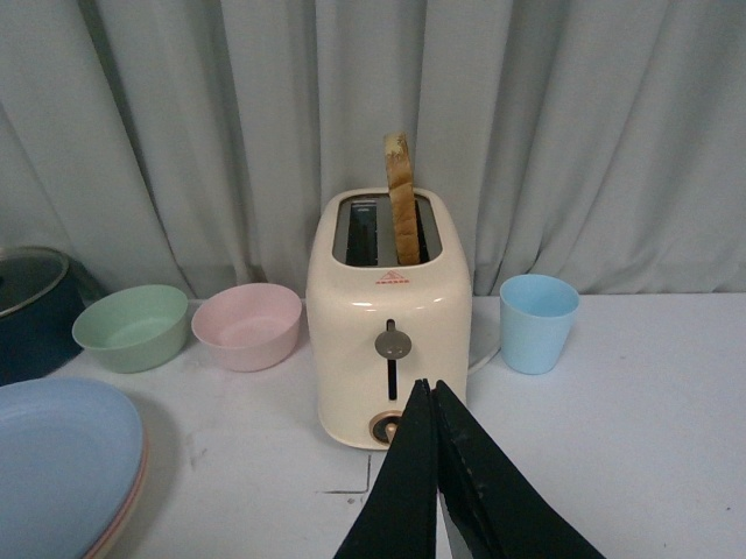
If you pull the light blue cup toward the centre of the photo, on which side of it are you, right or left?
left

If I flick the light blue cup sideways toward whichever left-or-right border of the image is closest, does it go right or left?
right

